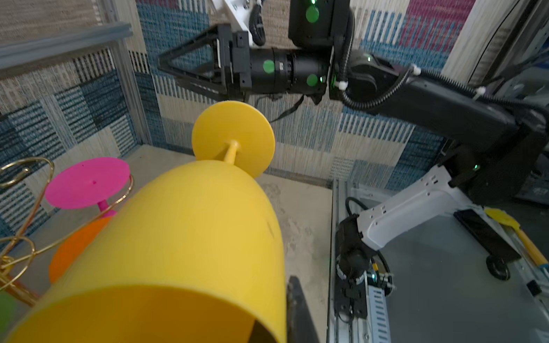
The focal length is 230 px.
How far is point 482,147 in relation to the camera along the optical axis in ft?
1.03

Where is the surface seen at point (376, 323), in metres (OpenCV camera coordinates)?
(0.219, 0.302, 0.514)

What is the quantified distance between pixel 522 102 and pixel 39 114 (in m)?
0.95

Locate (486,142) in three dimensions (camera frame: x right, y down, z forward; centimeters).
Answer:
(29.1, -3.8, 30.9)

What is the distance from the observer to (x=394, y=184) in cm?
80.1

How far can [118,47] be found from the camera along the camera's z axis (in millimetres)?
707

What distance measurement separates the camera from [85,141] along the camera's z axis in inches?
27.89

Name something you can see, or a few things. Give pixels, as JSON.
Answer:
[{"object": "yellow wine glass", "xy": [185, 242]}]

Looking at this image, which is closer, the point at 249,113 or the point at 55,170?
the point at 249,113

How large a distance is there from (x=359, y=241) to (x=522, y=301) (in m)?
0.48

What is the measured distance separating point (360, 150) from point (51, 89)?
85.2 cm

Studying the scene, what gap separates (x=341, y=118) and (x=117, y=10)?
2.312 ft

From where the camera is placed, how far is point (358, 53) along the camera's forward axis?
297mm

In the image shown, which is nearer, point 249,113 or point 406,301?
point 249,113

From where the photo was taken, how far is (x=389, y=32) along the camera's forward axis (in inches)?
20.96

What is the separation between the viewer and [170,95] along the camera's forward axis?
787 mm

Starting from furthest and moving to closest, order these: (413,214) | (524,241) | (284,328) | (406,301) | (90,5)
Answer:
(524,241), (90,5), (406,301), (413,214), (284,328)

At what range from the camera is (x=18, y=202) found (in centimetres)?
58.4
